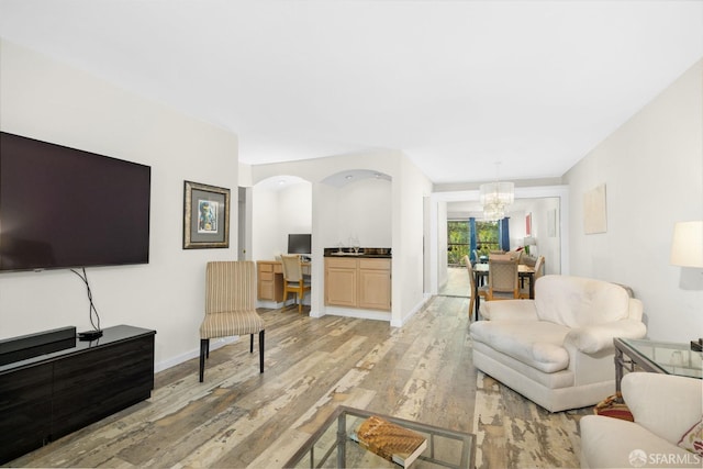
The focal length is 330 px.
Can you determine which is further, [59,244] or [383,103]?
[383,103]

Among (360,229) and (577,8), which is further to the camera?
(360,229)

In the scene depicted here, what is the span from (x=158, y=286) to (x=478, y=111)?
10.9ft

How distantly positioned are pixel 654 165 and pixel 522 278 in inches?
139

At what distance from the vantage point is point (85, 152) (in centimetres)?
231

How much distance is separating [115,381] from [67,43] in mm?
2205

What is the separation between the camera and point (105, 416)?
218 centimetres

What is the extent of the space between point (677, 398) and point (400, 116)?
278 cm

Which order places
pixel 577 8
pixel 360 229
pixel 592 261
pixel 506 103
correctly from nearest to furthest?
pixel 577 8 → pixel 506 103 → pixel 592 261 → pixel 360 229

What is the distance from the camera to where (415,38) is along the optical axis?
1.99 m

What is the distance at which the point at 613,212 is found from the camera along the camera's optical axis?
11.9 feet

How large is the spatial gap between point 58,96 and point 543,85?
3.54 meters

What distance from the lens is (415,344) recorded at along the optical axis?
12.5 feet

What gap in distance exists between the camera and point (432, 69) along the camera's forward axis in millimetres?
2346

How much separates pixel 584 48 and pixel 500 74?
506 millimetres

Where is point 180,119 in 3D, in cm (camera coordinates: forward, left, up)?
(314, 162, 110)

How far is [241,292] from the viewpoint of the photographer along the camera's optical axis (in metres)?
3.33

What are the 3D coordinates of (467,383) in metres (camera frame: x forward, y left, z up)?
(2.76, -0.97, -1.25)

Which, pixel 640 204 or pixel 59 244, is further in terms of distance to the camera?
pixel 640 204

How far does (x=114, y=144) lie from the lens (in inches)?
103

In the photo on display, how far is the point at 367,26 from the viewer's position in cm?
188

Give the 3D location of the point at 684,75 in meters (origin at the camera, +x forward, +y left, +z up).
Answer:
(2.37, -2.39, 1.14)

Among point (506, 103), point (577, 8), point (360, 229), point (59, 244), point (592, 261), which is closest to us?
point (577, 8)
